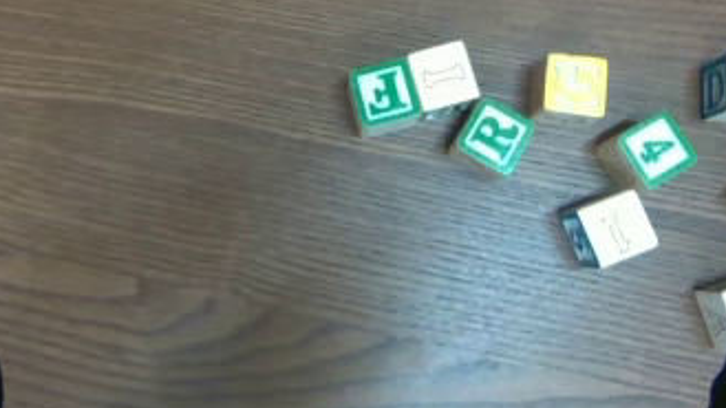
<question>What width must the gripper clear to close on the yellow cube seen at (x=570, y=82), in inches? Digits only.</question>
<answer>1.4</answer>
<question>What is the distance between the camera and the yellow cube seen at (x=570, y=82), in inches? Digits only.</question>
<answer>14.0</answer>
